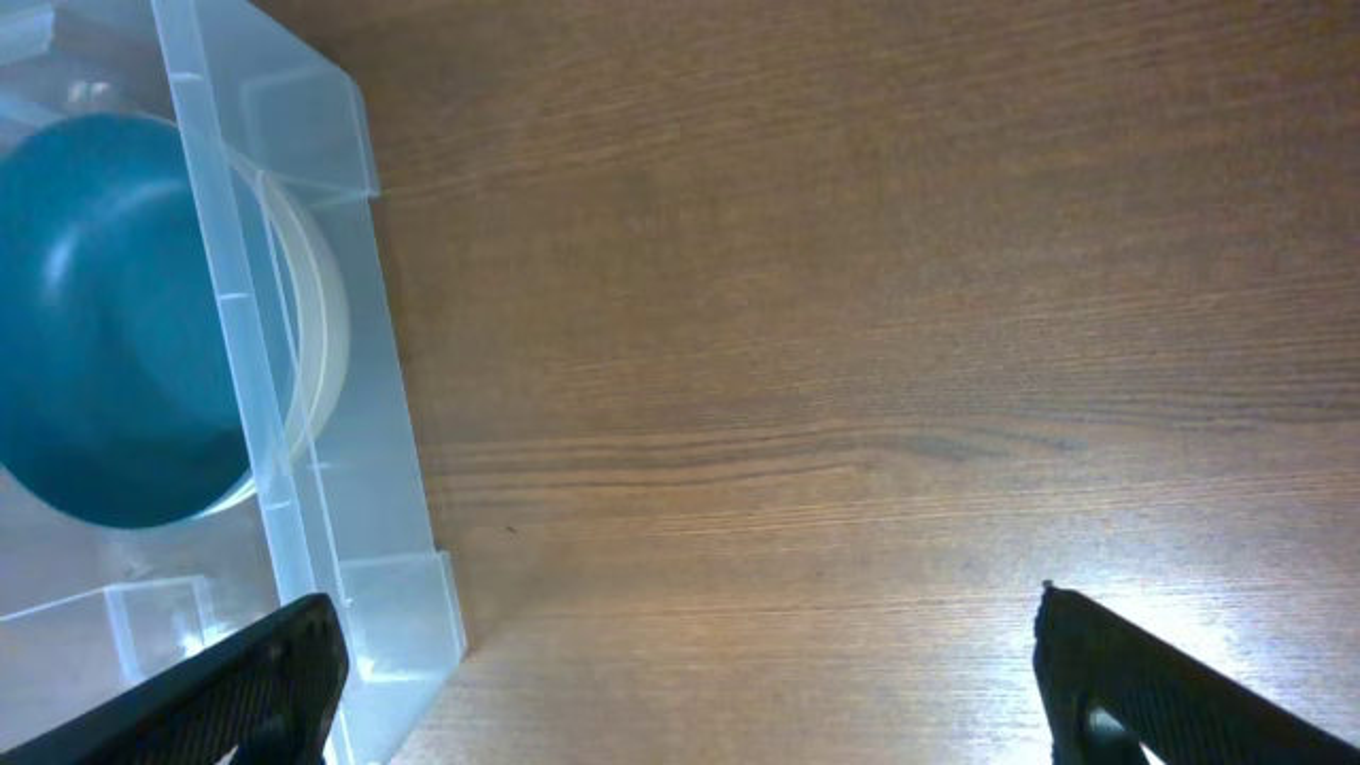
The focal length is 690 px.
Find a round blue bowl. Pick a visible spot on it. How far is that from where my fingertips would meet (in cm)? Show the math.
Where the fingertips would meet: pixel (672, 633), depth ≈ 9.5 cm
Round blue bowl: pixel (120, 421), depth ≈ 38.9 cm
Forward = object depth - fingertip depth = 38.9 - 9.5 = 29.4 cm
Right of the fingertips ≈ -31.5 cm
Down from the fingertips ≈ -1.1 cm
Straight-line distance = √(forward² + right² + down²) = √(29.4² + (-31.5)² + (-1.1)²) = 43.1 cm
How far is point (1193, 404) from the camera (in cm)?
32.0
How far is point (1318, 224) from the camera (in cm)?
30.4
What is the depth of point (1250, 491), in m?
0.32
